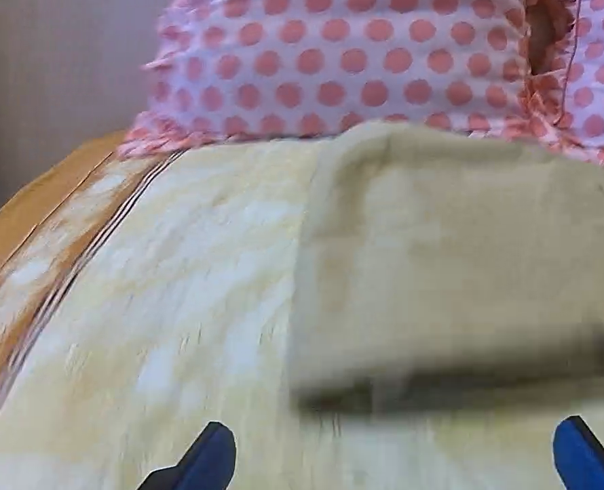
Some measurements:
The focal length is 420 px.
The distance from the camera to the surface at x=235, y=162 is 0.403 m.
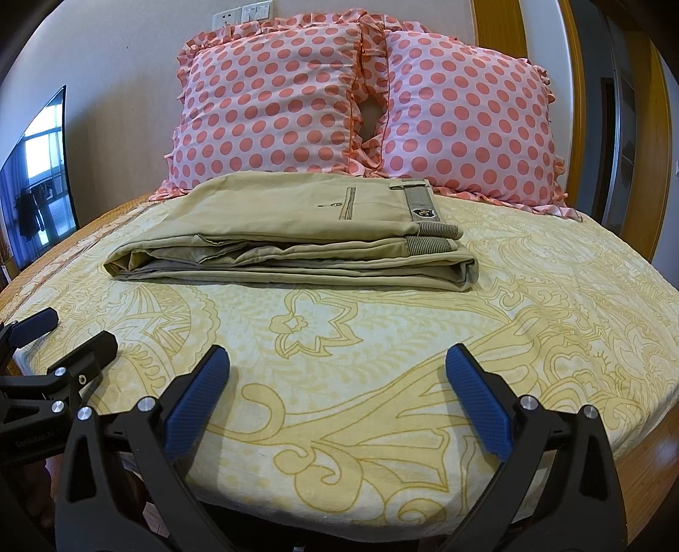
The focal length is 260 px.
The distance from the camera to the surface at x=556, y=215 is 0.375 m.
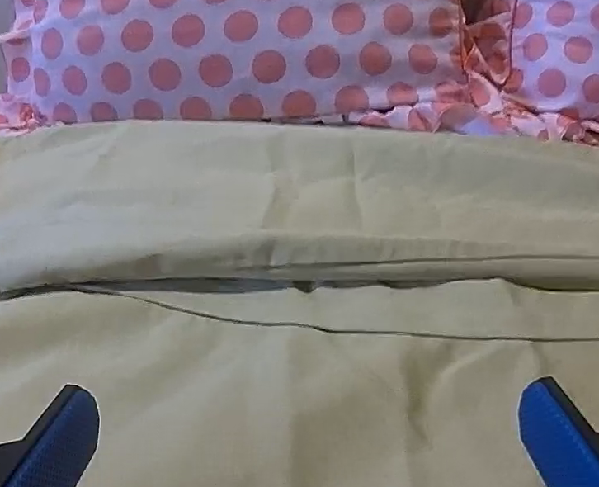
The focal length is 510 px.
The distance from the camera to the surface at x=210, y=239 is 0.231 m.
